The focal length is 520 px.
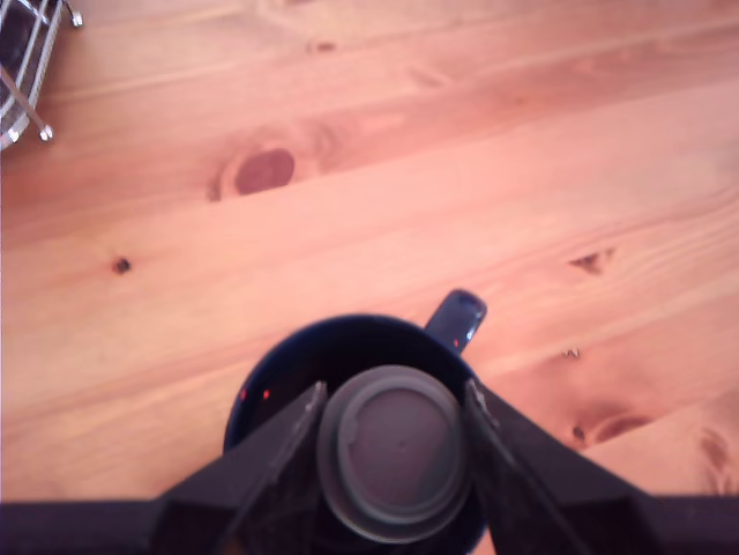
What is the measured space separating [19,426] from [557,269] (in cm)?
27.6

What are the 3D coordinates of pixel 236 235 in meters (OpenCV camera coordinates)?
(-0.074, -0.025, 0.282)

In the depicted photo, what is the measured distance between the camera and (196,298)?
26.5 cm

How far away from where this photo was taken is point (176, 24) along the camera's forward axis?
34.2 centimetres

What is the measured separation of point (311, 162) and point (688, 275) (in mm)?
226

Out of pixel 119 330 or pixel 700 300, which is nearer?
pixel 119 330

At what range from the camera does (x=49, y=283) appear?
26.2 cm

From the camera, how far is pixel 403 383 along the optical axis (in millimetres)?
117

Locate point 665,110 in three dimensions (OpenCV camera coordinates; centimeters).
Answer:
(19.5, -11.4, 34.9)

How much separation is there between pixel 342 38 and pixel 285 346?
0.261 m

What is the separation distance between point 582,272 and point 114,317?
248mm

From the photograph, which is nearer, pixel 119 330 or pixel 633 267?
pixel 119 330

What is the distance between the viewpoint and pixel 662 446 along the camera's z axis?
25.6 centimetres

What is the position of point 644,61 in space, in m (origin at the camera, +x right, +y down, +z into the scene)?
(0.190, -0.154, 0.366)

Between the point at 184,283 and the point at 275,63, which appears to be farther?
the point at 275,63

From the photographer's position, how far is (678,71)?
1.198ft

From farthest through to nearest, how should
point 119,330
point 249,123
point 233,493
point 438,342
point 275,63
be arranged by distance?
point 275,63 → point 249,123 → point 119,330 → point 438,342 → point 233,493

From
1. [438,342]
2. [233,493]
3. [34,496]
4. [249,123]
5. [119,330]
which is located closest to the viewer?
[233,493]

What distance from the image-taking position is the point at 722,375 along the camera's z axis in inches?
10.81

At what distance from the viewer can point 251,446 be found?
0.094 metres

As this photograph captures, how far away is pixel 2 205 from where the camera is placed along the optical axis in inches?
10.91

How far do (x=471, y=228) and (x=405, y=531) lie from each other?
214mm

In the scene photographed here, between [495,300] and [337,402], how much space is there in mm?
182
